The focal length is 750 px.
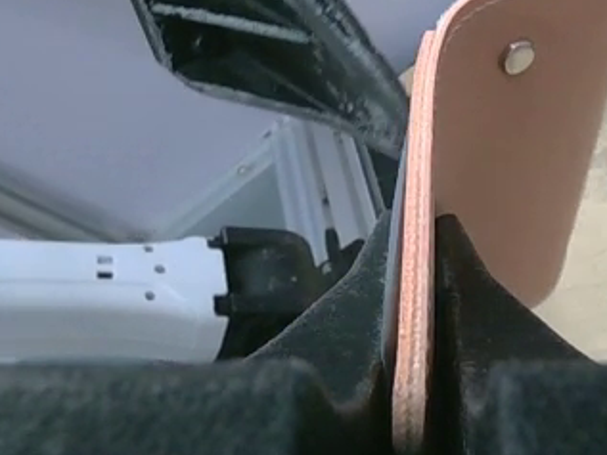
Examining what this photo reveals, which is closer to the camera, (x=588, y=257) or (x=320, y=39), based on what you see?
(x=320, y=39)

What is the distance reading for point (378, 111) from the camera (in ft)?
0.526

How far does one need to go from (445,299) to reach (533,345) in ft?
0.061

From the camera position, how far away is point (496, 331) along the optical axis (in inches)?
3.42

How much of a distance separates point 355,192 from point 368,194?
0.050 ft

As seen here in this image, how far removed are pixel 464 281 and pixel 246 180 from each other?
2.222 ft

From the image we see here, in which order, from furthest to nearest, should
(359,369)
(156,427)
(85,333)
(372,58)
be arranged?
(85,333) → (372,58) → (359,369) → (156,427)

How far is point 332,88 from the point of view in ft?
0.557

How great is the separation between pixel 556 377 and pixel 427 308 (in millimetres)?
60

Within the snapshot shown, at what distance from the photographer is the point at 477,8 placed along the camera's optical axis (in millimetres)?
118

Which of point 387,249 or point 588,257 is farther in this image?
point 588,257

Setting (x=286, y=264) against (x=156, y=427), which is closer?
(x=156, y=427)

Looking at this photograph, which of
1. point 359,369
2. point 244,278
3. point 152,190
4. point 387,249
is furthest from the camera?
point 152,190

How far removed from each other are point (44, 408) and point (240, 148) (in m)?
0.756

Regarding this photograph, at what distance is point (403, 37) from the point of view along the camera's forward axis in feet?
2.285

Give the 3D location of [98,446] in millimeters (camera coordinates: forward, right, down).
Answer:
(35, -9, 9)

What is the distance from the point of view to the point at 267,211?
0.730 meters

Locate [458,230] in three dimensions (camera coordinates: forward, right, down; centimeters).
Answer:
(13.1, 2.7, 0.1)

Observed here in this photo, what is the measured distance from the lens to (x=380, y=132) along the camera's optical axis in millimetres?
163

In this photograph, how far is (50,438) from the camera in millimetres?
36

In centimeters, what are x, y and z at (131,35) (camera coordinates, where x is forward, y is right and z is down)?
(66.9, -14.8, -16.8)

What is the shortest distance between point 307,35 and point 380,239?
0.190ft

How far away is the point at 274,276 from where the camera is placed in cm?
48.0
